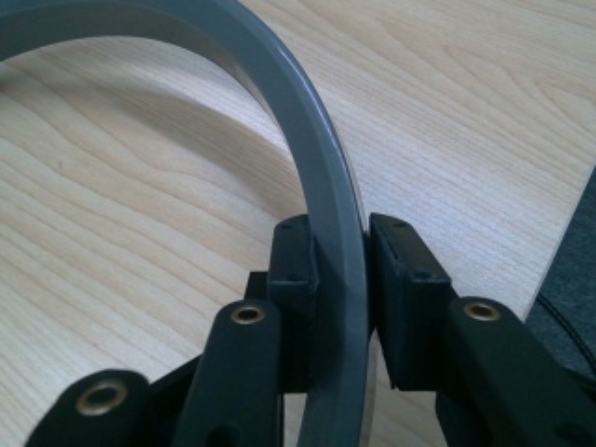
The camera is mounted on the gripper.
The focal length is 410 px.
Tell me the distance from the viewpoint to pixel (289, 77).
=> I'd say 10.5 cm.
Is pixel (265, 45) at a shallower depth than pixel (121, 40)?
=> yes
What distance is pixel (522, 196) from the camera at?
=> That's 14.5 cm.
What's the distance from my viewpoint to pixel (418, 427)?
=> Roughly 11.9 cm from the viewpoint.
What's the spatial distance between pixel (289, 77) and pixel (121, 40)?
=> Somewhere around 13.3 cm.
What's the camera's distance to pixel (429, 231)?
=> 14.3 cm or so.
At what distance from the camera does pixel (43, 176) appear?
=> Roughly 16.9 cm from the viewpoint.
How far is pixel (265, 45) located from pixel (429, 231)?
=> Best guess: 8.3 cm.
